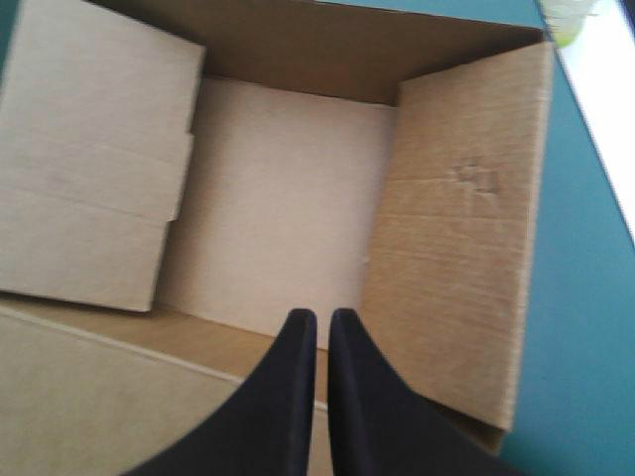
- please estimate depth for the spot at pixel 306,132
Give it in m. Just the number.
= 0.363
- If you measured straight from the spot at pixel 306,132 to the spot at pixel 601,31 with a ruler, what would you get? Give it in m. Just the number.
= 0.216
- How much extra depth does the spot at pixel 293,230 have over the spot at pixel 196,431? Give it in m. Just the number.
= 0.282
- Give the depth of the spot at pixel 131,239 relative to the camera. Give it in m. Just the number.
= 0.303
